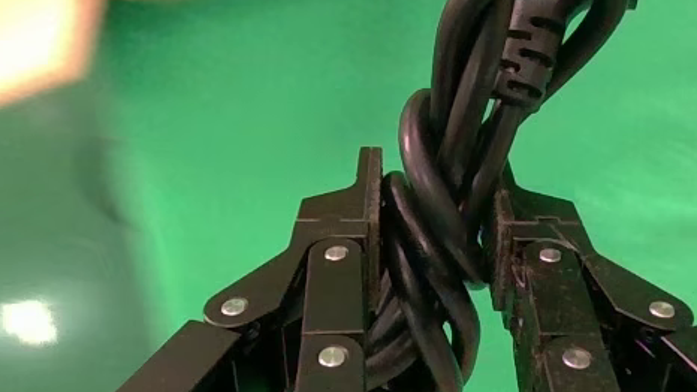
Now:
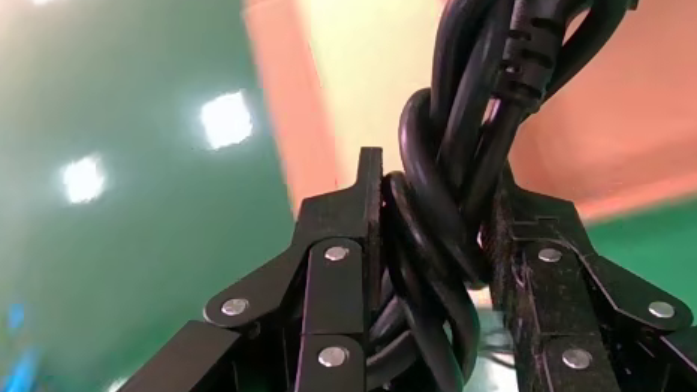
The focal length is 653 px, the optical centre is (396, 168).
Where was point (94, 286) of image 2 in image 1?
out of view
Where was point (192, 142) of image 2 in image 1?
out of view
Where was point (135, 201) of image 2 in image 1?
out of view
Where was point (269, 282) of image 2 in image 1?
on the gripper
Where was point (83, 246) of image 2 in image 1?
out of view
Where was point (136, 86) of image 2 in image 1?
out of view
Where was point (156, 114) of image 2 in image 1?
out of view
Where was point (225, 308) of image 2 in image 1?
on the gripper
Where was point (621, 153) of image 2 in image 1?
out of view
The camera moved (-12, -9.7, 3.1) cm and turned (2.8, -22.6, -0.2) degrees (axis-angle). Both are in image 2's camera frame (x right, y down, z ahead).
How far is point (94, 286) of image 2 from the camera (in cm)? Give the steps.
In image 1: out of view, so can't triangulate
Estimated depth ≈ 76.9 cm
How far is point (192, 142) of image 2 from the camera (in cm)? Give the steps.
In image 1: out of view, so can't triangulate
Estimated depth ≈ 65.0 cm
